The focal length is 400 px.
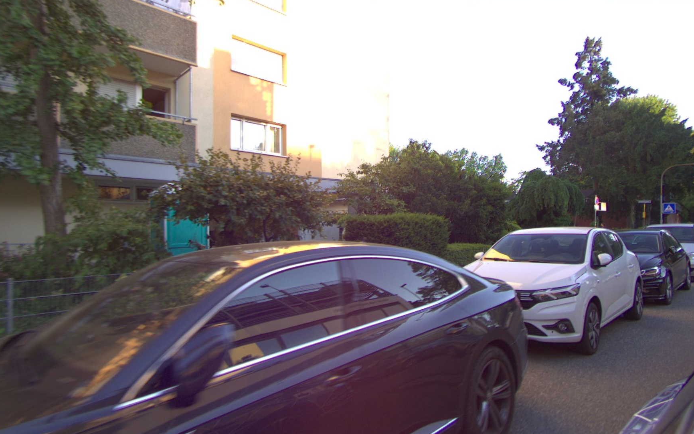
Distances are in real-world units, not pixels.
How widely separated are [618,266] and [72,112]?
8086 millimetres

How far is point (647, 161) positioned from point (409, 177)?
34220 millimetres

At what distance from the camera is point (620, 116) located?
37579 millimetres

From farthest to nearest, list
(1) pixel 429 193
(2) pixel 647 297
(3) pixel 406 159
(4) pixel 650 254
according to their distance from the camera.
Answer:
(3) pixel 406 159, (1) pixel 429 193, (4) pixel 650 254, (2) pixel 647 297

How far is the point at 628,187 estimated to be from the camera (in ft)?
124

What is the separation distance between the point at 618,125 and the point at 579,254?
39.1m

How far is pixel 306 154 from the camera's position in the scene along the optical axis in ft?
53.7

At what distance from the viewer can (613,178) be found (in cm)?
3735

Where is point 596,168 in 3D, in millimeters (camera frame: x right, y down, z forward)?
(22516, -4258, 37287)

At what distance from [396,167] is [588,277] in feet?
27.3

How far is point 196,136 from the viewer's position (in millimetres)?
11960

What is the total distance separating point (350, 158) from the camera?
63.5ft

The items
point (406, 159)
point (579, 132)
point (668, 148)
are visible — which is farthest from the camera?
point (579, 132)

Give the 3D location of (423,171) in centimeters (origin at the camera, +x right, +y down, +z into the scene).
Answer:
(242, -141, 1291)

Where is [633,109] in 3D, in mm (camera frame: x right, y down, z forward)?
(27103, -9790, 39218)

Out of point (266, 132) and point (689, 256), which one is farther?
point (266, 132)

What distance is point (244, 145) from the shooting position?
14.7 m

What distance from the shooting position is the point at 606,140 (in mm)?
36926

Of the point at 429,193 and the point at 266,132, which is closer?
the point at 429,193

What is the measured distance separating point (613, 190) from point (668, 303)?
115ft

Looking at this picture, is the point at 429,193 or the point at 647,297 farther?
the point at 429,193

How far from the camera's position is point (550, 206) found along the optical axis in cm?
3644

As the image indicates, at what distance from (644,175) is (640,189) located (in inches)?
48.3
